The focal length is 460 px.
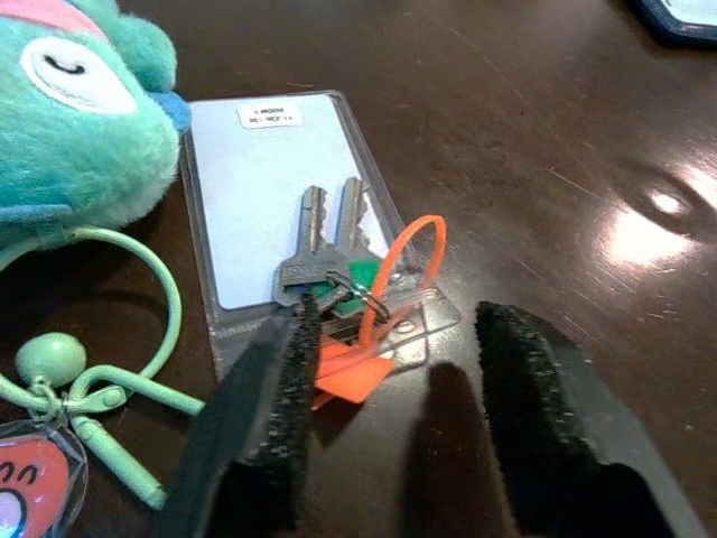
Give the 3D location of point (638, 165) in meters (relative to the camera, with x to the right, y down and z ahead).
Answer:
(0.117, -0.042, 0.190)

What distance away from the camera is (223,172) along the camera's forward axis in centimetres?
14.9

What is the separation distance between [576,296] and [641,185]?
0.074m

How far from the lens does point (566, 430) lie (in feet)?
0.227

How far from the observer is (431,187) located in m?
0.162

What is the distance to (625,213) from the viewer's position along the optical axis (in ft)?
0.564

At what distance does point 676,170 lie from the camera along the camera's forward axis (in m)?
0.194

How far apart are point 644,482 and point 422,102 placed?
0.160m

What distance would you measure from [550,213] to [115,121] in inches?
5.53

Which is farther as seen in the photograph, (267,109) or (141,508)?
(267,109)

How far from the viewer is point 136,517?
0.095 metres

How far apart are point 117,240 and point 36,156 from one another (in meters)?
0.025

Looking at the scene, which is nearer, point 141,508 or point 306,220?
point 141,508

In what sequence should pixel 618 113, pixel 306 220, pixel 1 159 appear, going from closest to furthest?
1. pixel 1 159
2. pixel 306 220
3. pixel 618 113

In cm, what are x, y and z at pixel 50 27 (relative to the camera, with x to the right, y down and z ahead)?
(-7.2, -5.6, 10.6)

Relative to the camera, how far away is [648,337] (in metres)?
0.139

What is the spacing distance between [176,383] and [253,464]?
2.14 inches

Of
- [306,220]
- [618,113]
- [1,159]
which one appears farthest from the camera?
[618,113]

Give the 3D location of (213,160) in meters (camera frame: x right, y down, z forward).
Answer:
(-0.049, -0.034, 0.151)

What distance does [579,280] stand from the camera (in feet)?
0.486

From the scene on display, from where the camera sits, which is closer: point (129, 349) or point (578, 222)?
point (129, 349)

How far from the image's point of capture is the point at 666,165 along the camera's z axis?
0.637ft

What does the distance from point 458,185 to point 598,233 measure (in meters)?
0.053
